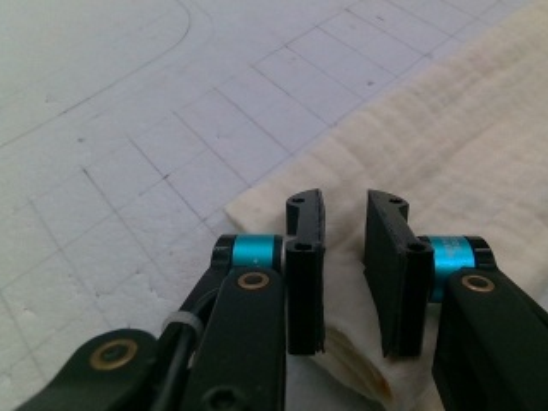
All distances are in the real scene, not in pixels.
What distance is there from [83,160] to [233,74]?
68mm

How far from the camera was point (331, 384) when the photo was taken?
0.277 feet

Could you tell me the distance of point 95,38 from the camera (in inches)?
7.12

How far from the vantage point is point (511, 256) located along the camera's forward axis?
0.295 feet

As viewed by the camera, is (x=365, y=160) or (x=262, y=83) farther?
(x=262, y=83)

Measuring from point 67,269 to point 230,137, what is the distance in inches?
2.73

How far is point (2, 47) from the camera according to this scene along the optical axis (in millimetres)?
182

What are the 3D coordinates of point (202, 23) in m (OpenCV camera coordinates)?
(-0.033, -0.087, 0.181)

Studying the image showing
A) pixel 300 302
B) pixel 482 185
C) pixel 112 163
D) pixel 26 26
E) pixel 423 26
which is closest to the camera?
pixel 300 302

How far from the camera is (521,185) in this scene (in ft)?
0.322

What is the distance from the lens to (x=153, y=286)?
11.6cm

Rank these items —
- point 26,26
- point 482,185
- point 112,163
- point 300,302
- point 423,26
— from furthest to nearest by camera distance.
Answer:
1. point 26,26
2. point 423,26
3. point 112,163
4. point 482,185
5. point 300,302

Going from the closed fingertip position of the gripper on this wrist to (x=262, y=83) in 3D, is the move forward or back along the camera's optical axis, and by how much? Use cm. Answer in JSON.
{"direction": "forward", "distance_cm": 4.5}

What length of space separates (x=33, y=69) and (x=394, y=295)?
0.592 ft

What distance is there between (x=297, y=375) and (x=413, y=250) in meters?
0.046

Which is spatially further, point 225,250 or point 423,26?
point 423,26

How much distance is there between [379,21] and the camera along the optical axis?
0.566 feet

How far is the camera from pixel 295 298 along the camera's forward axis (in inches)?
2.94

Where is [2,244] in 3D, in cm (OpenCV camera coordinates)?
(-8.7, 1.3, 12.8)

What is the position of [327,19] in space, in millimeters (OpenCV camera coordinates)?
(26, -89, 176)

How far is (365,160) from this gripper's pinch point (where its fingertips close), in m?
0.023

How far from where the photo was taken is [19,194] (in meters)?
0.138

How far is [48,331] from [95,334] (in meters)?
0.014

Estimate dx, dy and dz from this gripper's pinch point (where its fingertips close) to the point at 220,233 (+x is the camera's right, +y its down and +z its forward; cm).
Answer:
(-3.7, 0.1, 0.7)

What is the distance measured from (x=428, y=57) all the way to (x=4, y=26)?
0.659 ft

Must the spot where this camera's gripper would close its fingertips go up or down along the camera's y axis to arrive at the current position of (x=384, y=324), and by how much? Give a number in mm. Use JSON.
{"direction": "down", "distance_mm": 19}

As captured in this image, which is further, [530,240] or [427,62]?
[427,62]
